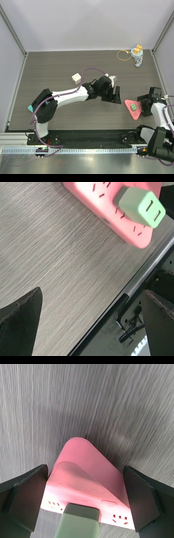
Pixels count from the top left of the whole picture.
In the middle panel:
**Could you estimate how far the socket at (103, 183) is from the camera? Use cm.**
The depth is 22.7 cm.

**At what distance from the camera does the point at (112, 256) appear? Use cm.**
30.9 cm or so.

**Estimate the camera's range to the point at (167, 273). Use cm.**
Around 37.1 cm.

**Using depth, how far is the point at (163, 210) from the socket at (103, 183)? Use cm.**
~7.1 cm

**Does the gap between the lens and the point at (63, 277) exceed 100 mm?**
yes

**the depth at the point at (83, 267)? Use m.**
I'd say 0.282 m.

